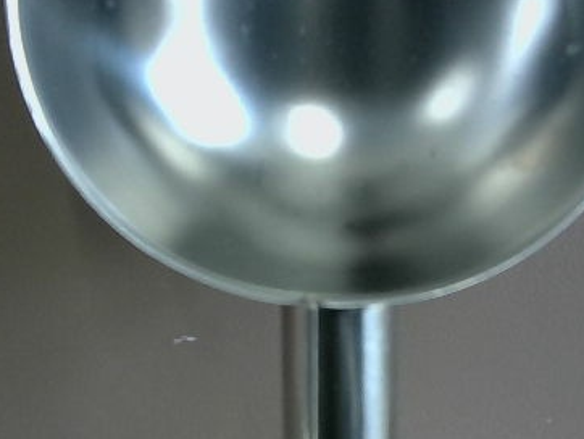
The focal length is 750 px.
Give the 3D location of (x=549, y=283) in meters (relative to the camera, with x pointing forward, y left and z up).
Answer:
(0.186, -0.063, -0.016)

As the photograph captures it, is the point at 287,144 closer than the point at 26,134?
Yes

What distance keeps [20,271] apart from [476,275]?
0.117 metres

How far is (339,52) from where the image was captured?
0.443 feet

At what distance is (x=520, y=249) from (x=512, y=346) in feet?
0.258

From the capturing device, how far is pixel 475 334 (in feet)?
0.625

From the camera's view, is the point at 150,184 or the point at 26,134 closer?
the point at 150,184

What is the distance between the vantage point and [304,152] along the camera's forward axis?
0.132 m

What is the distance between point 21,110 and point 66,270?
0.040 meters

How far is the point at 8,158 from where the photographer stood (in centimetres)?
17.5

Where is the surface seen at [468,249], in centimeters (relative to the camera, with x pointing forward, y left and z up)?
(12.2, -2.9, -0.5)

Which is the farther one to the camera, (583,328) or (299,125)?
(583,328)

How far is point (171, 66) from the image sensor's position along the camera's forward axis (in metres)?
0.130

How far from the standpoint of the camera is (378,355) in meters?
0.110

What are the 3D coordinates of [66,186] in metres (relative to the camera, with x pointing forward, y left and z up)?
(0.177, 0.054, 0.008)

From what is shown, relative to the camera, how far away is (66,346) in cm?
19.0

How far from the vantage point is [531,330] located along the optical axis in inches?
7.49

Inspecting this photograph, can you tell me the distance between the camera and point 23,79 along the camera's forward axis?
0.114 m

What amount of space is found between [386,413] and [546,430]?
0.351 feet

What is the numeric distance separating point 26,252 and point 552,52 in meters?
0.127
